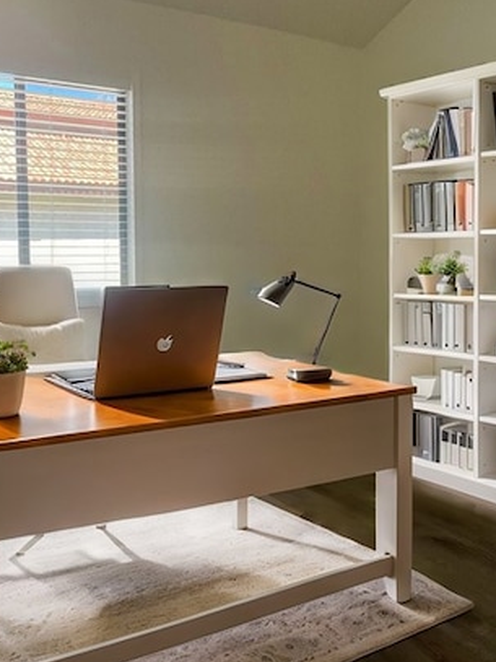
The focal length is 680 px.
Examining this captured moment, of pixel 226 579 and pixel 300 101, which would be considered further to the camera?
pixel 300 101

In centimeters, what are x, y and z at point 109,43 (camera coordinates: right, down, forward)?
(-77, -161, 366)

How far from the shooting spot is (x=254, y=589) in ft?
7.49

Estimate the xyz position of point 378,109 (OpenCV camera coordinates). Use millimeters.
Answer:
(835, -1461, 4560)

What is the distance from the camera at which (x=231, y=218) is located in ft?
13.7

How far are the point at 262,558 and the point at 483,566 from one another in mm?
767

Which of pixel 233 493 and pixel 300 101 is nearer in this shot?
pixel 233 493

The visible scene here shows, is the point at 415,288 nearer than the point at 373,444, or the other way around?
the point at 373,444

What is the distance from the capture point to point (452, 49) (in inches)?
157

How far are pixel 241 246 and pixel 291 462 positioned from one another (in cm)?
246

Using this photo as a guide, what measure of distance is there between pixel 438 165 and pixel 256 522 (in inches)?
75.3

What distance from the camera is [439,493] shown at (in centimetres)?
338

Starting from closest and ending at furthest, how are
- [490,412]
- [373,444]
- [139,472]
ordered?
[139,472] < [373,444] < [490,412]

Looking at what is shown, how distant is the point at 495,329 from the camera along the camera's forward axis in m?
3.38

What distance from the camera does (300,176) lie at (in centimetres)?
448

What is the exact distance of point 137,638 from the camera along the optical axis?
1.69 metres

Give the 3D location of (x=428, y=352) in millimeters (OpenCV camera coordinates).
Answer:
(879, 96, 3566)

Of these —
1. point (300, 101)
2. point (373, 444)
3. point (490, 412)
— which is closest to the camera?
point (373, 444)

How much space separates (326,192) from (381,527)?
9.27 ft

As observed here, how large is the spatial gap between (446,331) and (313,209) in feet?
4.58

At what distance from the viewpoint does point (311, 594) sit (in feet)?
6.57

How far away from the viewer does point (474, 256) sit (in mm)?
3468

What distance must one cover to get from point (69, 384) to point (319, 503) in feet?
5.12
